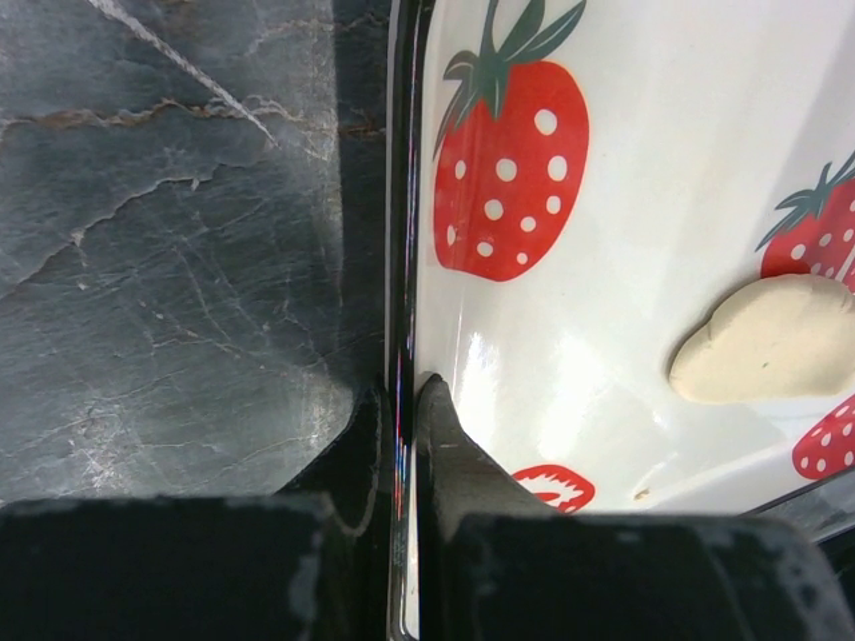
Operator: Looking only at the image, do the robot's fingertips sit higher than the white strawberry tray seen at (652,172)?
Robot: No
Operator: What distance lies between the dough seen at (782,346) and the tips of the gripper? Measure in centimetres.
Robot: 15.0 centimeters
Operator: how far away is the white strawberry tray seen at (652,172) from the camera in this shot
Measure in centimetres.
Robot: 14.7 centimeters
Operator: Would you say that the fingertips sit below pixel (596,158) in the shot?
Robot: Yes
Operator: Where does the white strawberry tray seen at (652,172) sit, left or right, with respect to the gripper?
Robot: Right
